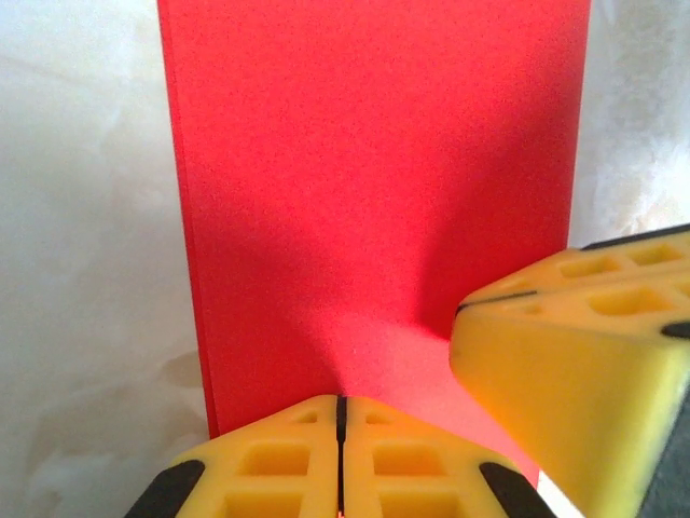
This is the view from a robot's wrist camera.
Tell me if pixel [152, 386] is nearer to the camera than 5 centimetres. no
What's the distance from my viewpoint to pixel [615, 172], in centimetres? 15.3 centimetres
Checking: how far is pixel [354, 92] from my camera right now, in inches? 3.2 inches
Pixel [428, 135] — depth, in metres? 0.095 metres
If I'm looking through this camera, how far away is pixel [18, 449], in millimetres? 61 millimetres
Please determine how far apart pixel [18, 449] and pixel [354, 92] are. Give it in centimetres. 8.1 centimetres
